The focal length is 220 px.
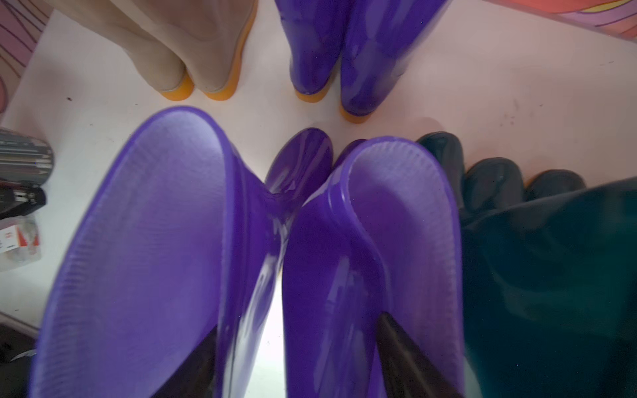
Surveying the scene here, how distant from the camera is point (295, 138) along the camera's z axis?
0.32 meters

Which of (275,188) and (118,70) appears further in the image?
(118,70)

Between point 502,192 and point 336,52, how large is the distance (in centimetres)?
28.0

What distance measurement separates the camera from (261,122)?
0.36 metres

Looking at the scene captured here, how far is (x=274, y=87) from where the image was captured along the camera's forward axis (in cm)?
37.1

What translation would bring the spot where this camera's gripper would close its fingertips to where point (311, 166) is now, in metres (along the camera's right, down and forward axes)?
(0.004, -0.091, 0.201)

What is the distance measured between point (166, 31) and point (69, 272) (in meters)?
0.26

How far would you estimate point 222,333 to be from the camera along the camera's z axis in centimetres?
7.0

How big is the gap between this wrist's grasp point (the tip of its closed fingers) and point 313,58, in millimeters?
289

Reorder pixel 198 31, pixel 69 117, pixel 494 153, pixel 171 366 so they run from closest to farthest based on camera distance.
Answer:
pixel 171 366 < pixel 198 31 < pixel 494 153 < pixel 69 117

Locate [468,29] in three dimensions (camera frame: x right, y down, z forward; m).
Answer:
(0.272, -0.266, 0.374)

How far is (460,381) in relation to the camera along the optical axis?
0.07 metres

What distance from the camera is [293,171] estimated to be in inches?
11.37

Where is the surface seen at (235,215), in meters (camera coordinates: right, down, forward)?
(-0.025, 0.005, 0.078)

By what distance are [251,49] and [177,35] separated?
0.503 feet

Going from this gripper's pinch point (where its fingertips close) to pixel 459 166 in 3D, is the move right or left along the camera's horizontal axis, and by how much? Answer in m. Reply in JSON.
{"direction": "right", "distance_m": 0.205}

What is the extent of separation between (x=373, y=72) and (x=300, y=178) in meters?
0.14

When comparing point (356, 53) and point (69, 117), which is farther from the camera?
point (69, 117)

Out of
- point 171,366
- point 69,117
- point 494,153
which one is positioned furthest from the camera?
point 69,117

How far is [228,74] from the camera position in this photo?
1.137ft

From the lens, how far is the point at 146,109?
1.219ft

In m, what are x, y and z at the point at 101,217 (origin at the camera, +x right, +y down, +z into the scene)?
(-0.082, 0.007, 0.088)

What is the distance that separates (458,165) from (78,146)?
23.10 inches

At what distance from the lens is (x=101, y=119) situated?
0.37 metres

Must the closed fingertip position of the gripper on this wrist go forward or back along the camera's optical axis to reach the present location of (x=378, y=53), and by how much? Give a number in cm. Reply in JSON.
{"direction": "forward", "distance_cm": 13.0}

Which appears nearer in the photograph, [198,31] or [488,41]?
[198,31]

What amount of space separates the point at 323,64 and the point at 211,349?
0.32 m
